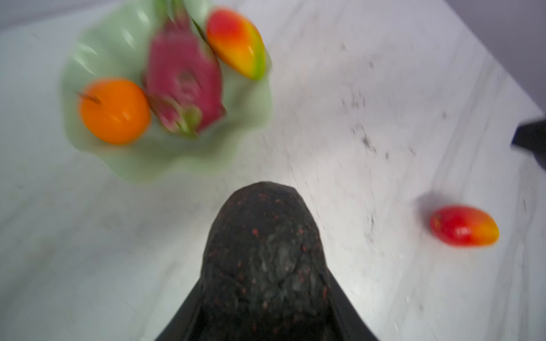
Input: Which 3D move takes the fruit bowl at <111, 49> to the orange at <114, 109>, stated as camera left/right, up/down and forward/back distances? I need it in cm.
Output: right 4.4, then down 8.2, then back 4.9
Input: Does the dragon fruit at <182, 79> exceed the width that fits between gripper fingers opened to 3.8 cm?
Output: yes
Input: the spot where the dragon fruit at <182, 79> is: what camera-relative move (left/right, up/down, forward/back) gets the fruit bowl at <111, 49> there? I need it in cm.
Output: right 10.7, then down 5.4, then back 4.5
